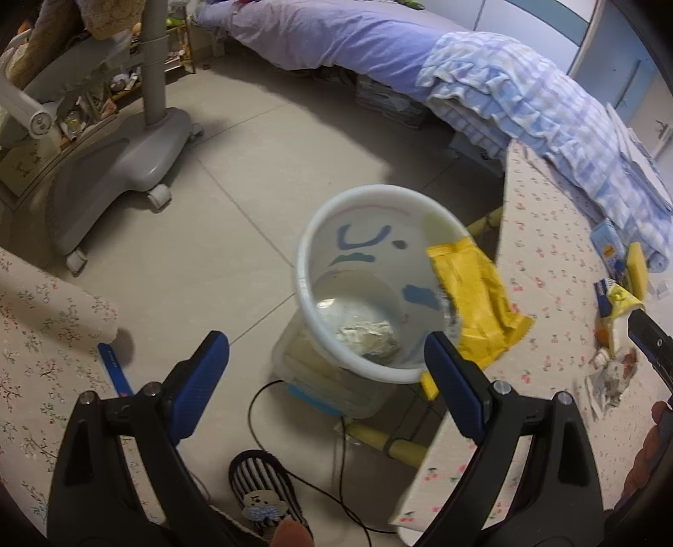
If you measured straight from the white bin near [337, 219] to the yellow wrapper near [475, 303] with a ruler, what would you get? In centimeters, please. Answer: They're about 15.4 centimeters apart.
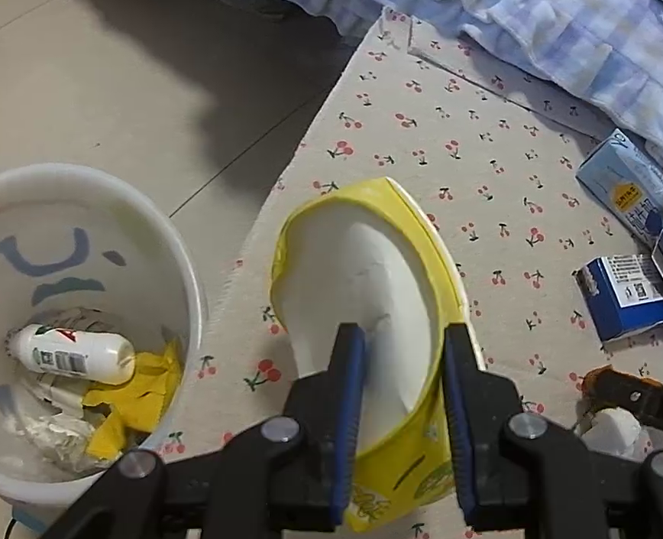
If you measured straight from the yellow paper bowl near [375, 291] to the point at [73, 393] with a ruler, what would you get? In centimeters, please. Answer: They're about 30.5 centimeters apart.
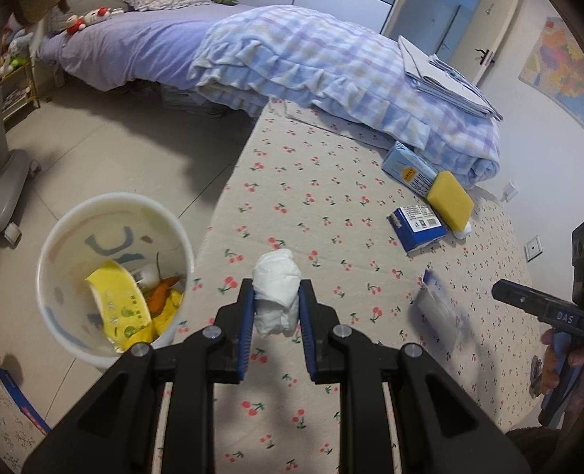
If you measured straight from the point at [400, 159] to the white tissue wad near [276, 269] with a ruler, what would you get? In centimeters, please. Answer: They're about 32.6 centimeters apart.
